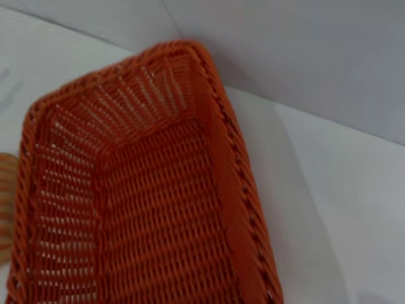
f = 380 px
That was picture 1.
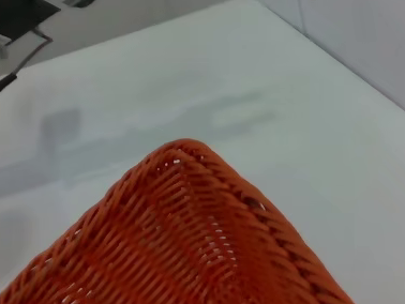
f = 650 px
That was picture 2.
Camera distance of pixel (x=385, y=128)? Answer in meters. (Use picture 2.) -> I'd say 0.603m.
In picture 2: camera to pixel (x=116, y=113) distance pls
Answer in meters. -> The depth is 0.769m.
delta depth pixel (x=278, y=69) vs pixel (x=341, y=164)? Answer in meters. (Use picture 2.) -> Looks like 0.176m.
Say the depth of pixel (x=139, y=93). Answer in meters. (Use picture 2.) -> It's roughly 0.799m from the lens.
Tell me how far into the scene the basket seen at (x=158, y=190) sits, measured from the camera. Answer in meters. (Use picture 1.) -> 0.417m.
